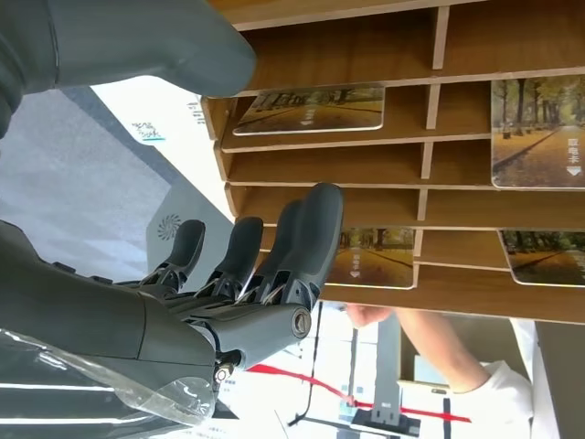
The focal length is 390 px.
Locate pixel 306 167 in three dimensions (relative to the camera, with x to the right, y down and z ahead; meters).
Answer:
(0.006, -0.025, 0.191)

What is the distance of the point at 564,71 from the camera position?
0.136m

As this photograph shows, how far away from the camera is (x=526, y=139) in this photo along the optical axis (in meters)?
0.152

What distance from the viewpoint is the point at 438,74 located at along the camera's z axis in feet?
0.478

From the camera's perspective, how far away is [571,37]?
13.9cm

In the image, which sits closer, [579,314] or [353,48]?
[353,48]

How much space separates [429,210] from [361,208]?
3.1 cm

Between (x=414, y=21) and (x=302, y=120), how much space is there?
6.2 cm

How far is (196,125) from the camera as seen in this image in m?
0.279

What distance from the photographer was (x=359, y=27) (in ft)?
0.538

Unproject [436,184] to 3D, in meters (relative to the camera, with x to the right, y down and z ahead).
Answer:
(0.062, -0.015, 0.176)

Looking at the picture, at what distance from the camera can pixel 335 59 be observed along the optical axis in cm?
15.9

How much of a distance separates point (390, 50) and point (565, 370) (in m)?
0.258

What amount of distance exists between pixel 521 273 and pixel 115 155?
1.986 meters

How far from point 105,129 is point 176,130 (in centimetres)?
160.1

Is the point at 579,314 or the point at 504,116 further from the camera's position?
the point at 579,314

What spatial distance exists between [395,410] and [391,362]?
343mm

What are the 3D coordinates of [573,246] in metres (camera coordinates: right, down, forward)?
(0.117, 0.011, 0.174)

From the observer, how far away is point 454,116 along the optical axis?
16.2 cm

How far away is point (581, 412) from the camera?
0.845 feet
